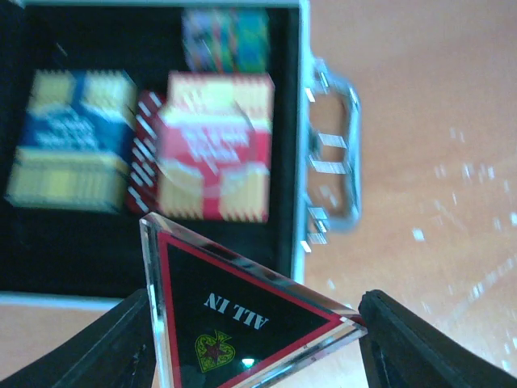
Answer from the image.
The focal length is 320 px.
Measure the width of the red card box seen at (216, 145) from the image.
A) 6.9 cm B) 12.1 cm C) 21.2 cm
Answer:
A
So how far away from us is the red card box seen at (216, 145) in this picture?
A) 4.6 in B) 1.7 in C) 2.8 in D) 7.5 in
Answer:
D
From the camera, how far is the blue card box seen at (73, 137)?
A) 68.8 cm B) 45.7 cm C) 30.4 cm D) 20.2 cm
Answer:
D
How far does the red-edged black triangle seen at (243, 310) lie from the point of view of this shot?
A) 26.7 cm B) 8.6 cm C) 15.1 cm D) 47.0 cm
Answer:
B
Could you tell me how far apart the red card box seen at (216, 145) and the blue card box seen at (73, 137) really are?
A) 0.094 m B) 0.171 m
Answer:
A
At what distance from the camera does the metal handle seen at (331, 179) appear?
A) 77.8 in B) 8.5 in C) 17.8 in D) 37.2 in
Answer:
B
